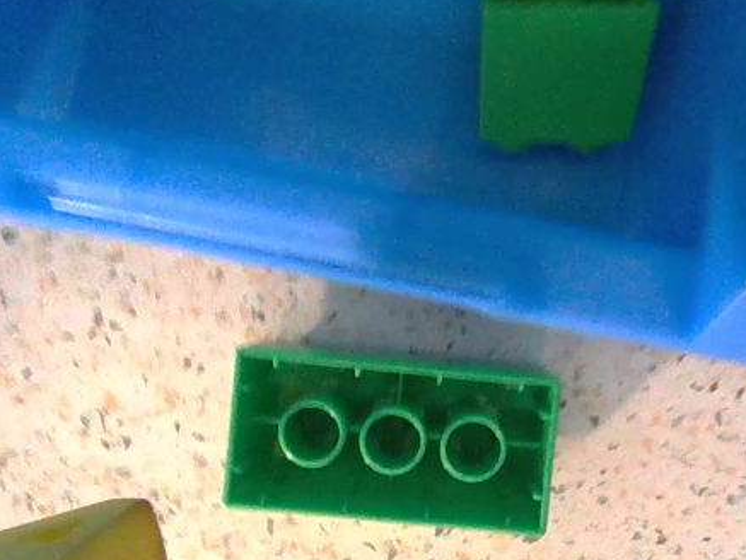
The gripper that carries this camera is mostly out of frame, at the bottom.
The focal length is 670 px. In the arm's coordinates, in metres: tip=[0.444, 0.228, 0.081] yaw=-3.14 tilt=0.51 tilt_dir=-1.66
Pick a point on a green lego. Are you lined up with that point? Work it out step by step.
Green lego: at (390, 439)
Spot straight below the gripper: (463, 468)
Gap right in the image ≈ -0.015 m
Gap up in the image ≈ 0.005 m
Image right, in the arm's axes = (cos(yaw), sin(yaw)) = (cos(-3.14), sin(-3.14)) = (-1.000, -0.002)
Image up, in the arm's axes = (-sin(yaw), cos(yaw)) = (0.002, -1.000)
Move = gap right · image right + gap up · image up = -0.015 · (-1.000, -0.002) + 0.005 · (0.002, -1.000) = (0.015, -0.005) m
Goal = tip + move = (0.444, 0.228) + (0.015, -0.005) = (0.459, 0.223) m
Length of the move = √(0.015² + (-0.005)²) = 0.016 m
Lined up (within 0.02 m)? 0.016 < 0.02, so yes
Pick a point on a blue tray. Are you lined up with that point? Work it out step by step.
Blue tray: at (343, 236)
Spot straight below the gripper: (463, 468)
Gap right in the image ≈ -0.019 m
Gap up in the image ≈ 0.043 m
Image right, in the arm's axes = (cos(yaw), sin(yaw)) = (cos(-3.14), sin(-3.14)) = (-1.000, -0.002)
Image up, in the arm's axes = (-sin(yaw), cos(yaw)) = (0.002, -1.000)
Move = gap right · image right + gap up · image up = -0.019 · (-1.000, -0.002) + 0.043 · (0.002, -1.000) = (0.019, -0.043) m
Goal = tip + move = (0.444, 0.228) + (0.019, -0.043) = (0.463, 0.185) m
Length of the move = √(0.019² + (-0.043)²) = 0.047 m
Lined up (within 0.02 m)? 0.047 ≥ 0.02, so no
